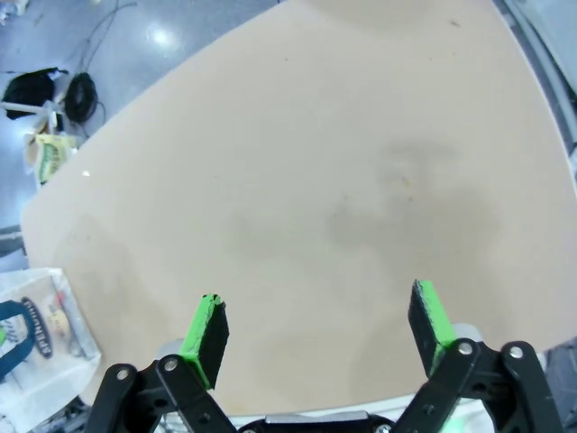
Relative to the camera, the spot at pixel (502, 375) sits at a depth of 3.1 inches.
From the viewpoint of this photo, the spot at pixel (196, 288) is 18.6 inches away.
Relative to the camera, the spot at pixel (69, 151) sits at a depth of 70.0 inches.
